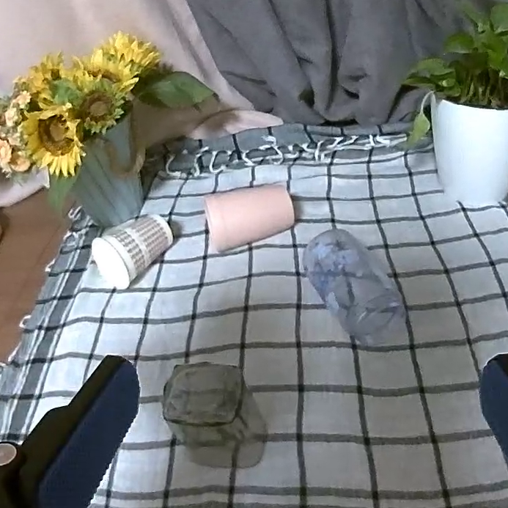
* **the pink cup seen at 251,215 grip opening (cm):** 7
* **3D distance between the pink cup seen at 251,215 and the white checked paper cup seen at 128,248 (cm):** 16
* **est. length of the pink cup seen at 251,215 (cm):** 11
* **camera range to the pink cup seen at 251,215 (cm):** 56
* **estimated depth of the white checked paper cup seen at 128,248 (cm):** 53
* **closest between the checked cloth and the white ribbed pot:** checked cloth
